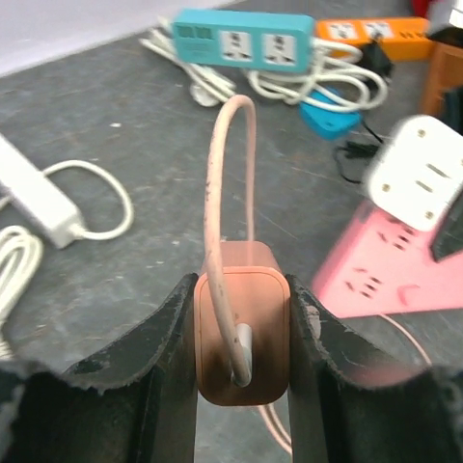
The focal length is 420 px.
Teleop here, how wide is the white adapter block at 422,171 so I can set the jaws (centimetres)? Use a full sentence.
Answer:
Edge to edge, the white adapter block at 422,171 spans 5.9 cm.
Which is nearer to the camera, would you say: the salmon-pink plug at 239,328 or the white adapter block at 422,171? Use a full sentence.
Answer:
Out of the salmon-pink plug at 239,328 and the white adapter block at 422,171, closest to the camera is the salmon-pink plug.
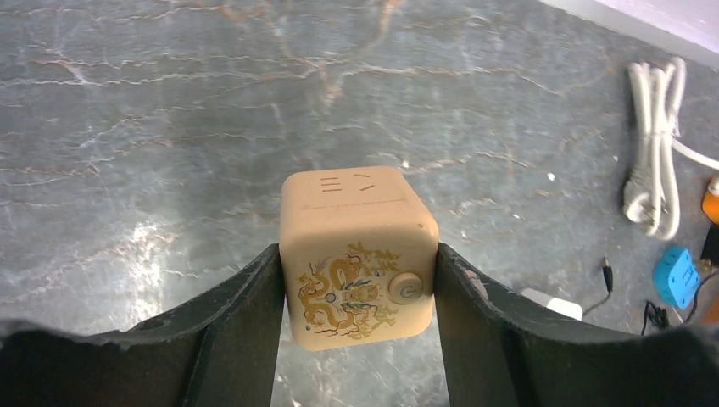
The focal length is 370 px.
Teleop here, how wide is the tan cube socket at 347,203 so I can set the jaws (centimetres)? Use a full sentence.
Answer:
Edge to edge, the tan cube socket at 347,203 spans 5.3 cm.
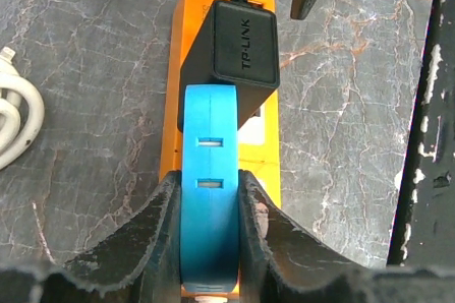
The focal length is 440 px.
Teleop here, how wide is the blue plug at 210,134 so I can set the jaws (centimetres)? Use a full sentence.
Answer:
Edge to edge, the blue plug at 210,134 spans 1.6 cm.
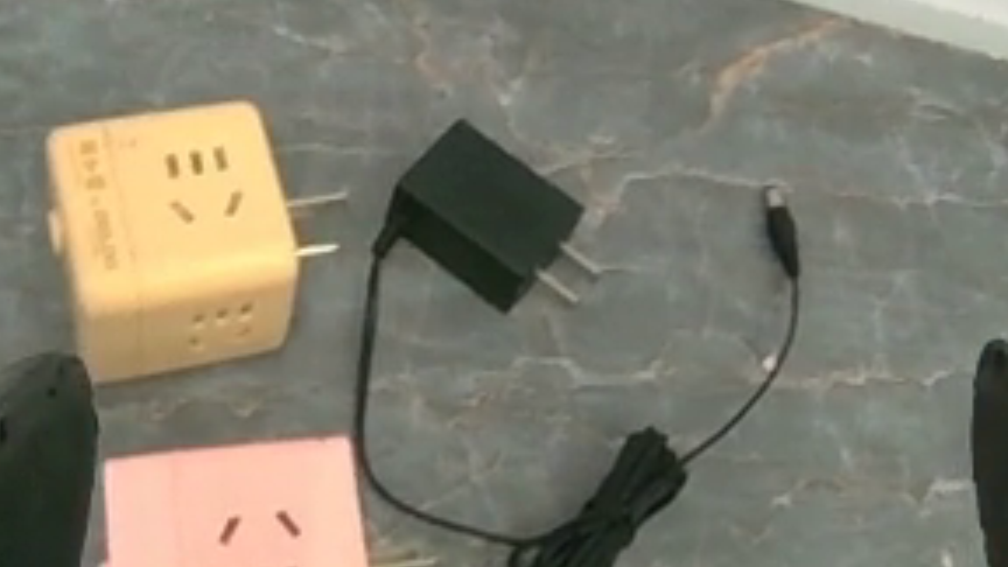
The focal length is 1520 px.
Teleop here, how wide is the yellow cube socket at 169,239 so I can set the jaws (centimetres)? Use a full sentence.
Answer:
Edge to edge, the yellow cube socket at 169,239 spans 5.9 cm.
